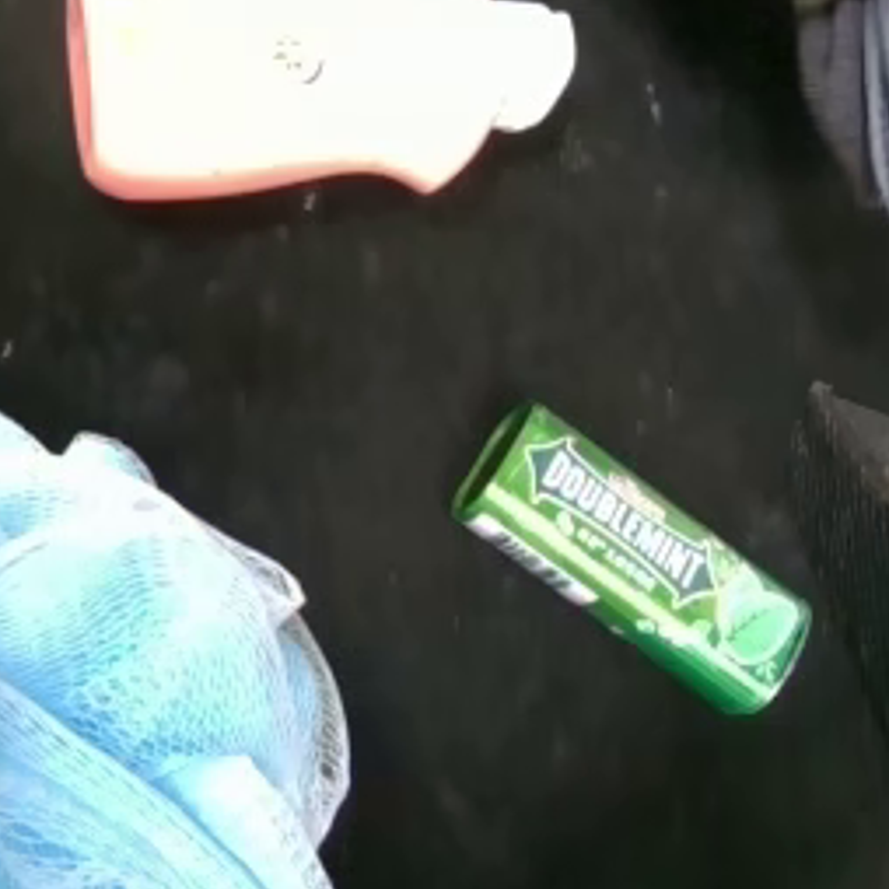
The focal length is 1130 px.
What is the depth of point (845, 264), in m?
0.296
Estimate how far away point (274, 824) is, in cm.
14.0
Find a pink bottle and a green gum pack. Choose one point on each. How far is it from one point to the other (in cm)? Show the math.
Pink bottle: at (274, 64), depth ≈ 23.1 cm
Green gum pack: at (554, 502), depth ≈ 24.1 cm
Difference across the image ≈ 10.8 cm
Depth difference = 24.1 - 23.1 = 1.0 cm
Total distance = sqrt(difference across the image^2 + depth difference^2) = sqrt(10.8^2 + 1.0^2) = 10.8 cm
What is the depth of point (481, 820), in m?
0.238
